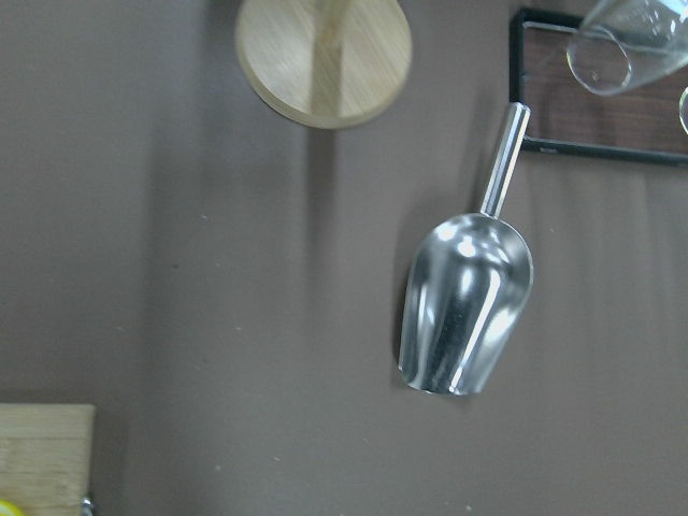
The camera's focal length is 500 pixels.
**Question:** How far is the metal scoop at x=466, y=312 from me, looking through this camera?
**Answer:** 39 centimeters

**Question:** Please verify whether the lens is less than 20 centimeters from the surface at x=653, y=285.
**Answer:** no

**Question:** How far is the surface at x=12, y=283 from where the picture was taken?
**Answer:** 36 centimeters

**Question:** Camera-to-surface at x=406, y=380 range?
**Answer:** 39 centimeters

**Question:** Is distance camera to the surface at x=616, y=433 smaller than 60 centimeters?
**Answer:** yes

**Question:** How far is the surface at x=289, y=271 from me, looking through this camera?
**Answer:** 40 centimeters

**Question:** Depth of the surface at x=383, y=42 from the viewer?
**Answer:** 43 centimeters

